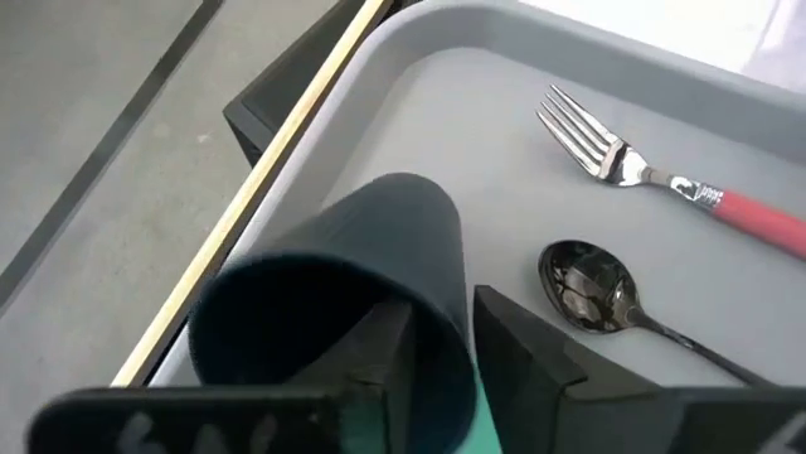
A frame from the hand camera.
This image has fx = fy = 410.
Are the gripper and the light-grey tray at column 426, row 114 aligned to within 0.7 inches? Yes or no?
No.
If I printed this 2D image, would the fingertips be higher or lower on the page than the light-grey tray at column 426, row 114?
Lower.
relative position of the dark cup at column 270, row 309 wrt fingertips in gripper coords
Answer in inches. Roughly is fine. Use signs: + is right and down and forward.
-2, 1, 1
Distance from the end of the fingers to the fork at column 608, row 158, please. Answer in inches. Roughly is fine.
6
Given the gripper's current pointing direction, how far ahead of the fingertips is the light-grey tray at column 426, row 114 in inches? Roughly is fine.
6
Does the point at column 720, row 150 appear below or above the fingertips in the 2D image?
Above.
